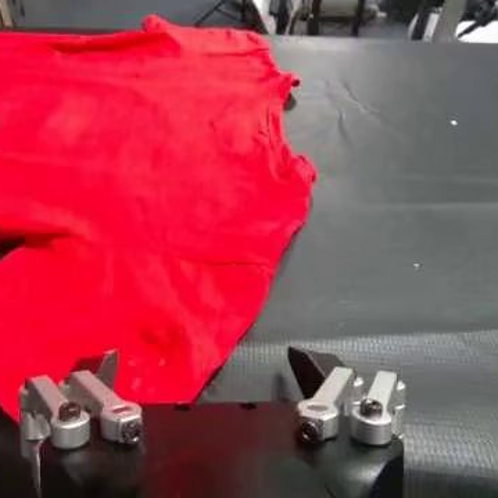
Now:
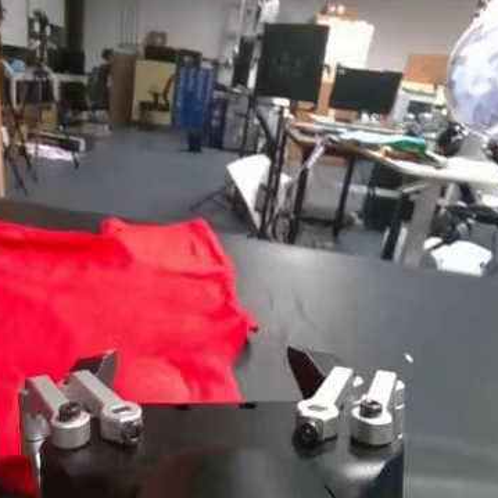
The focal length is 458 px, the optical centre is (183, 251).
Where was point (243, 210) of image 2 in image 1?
[253, 18]
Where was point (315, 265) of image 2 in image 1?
[356, 53]
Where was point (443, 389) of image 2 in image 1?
[478, 142]
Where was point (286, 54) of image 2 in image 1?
out of view
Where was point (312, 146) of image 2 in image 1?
out of view
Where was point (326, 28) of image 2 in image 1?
out of view
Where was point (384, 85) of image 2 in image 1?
out of view
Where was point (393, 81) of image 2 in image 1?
out of view
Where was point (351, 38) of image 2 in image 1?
out of view
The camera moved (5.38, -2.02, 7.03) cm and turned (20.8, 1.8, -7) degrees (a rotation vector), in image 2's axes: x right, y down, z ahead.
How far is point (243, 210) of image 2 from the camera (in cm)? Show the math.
Same point in image 1: (253, 18)
Lens distortion: small
Without the rotation = (253, 18) rotated by (-20.8, -1.8, 7) degrees = (247, 210)
Shift in x = 247 − 243 = 4 px, too small to triangulate
Estimated depth ≈ 349.9 cm
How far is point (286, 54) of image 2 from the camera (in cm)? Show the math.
Same point in image 1: out of view, so can't triangulate
Estimated depth ≈ 202.8 cm
